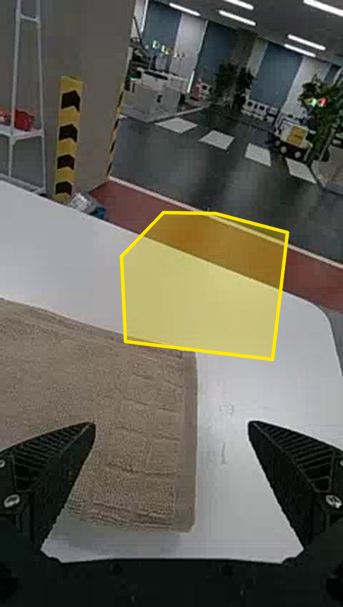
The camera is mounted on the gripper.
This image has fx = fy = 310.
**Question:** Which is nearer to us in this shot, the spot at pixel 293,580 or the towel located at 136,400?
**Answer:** The spot at pixel 293,580.

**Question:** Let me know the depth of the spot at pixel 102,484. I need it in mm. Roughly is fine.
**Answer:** Approximately 213 mm.

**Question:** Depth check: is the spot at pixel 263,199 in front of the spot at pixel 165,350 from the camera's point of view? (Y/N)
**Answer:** N.

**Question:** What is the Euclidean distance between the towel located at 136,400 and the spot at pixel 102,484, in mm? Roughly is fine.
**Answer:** Approximately 74 mm.

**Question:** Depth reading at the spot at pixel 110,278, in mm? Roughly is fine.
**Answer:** Approximately 424 mm.

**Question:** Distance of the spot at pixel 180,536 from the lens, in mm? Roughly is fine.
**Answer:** Approximately 212 mm.

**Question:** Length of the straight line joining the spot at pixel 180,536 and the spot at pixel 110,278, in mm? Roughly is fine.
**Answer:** Approximately 299 mm.

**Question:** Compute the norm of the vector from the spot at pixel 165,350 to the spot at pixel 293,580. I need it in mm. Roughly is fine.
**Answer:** Approximately 234 mm.

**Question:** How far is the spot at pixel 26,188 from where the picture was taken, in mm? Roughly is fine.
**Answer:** Approximately 2175 mm.

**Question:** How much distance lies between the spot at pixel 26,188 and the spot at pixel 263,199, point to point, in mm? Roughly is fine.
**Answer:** Approximately 2937 mm.

